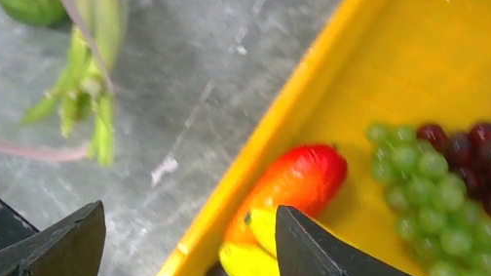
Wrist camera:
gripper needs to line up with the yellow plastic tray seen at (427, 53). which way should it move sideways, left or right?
Right.
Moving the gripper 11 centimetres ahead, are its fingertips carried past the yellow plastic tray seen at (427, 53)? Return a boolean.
False
